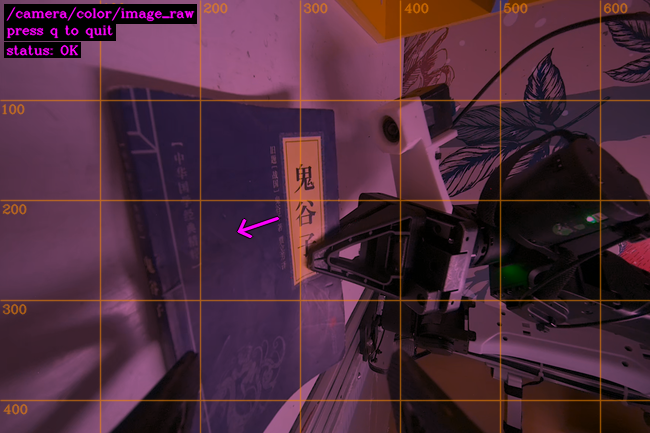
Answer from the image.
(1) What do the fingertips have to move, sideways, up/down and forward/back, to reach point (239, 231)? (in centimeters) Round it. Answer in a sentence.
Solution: The three-part move needed to put the fingertips on point (239, 231) is 3 cm left, 2 cm up and 5 cm forward.
